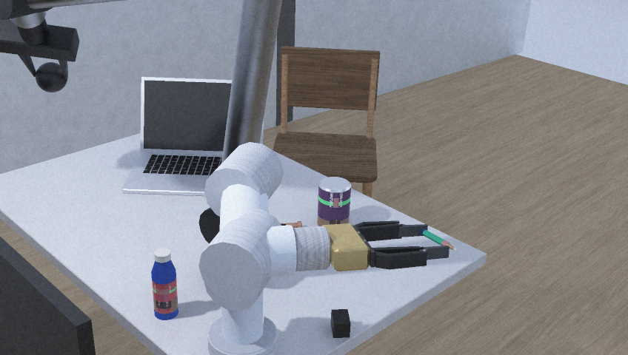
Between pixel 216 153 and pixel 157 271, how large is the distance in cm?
71.6

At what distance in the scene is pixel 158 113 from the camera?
2.002 m

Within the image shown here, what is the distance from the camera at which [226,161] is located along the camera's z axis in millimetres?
1139

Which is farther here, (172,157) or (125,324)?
(172,157)

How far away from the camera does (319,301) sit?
4.755 ft

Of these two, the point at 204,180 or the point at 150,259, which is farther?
the point at 204,180

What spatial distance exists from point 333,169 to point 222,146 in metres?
1.002

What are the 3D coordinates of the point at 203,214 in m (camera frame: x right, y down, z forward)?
(-0.212, 0.070, 1.411)

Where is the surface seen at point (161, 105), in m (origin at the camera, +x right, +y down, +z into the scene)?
(-0.416, -0.196, 2.000)

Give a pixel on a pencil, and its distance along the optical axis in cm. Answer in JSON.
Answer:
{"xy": [436, 239], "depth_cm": 111.2}

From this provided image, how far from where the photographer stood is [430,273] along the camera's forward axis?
155.1 cm

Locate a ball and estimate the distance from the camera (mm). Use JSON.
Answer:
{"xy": [50, 77], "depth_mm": 1588}

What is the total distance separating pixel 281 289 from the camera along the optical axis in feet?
4.857

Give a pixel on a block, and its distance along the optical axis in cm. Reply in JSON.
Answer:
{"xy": [340, 323], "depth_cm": 133.8}

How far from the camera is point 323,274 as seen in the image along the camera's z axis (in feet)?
5.029

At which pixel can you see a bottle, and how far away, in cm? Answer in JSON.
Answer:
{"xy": [164, 285], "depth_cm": 134.5}

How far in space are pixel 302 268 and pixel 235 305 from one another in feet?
0.708

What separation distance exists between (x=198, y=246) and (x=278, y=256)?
24.42 inches

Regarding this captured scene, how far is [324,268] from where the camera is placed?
1.063 metres

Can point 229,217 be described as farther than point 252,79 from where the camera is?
No

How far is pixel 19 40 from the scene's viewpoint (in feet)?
4.746
